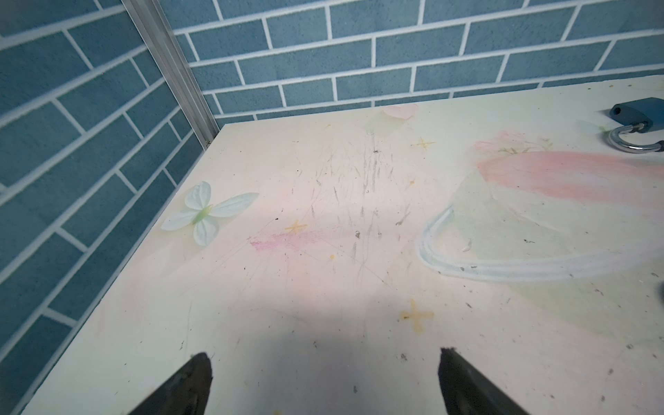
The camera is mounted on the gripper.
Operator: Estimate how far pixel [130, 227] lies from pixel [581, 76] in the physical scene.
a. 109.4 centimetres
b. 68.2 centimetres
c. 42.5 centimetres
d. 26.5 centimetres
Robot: b.
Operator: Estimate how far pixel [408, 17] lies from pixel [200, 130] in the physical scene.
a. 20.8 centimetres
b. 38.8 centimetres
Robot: b.
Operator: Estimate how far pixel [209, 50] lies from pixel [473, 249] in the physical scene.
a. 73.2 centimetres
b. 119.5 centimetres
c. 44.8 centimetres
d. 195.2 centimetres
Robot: c.
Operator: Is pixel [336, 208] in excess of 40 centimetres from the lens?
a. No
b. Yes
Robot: a.
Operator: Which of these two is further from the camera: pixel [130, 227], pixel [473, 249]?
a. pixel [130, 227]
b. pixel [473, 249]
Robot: a.
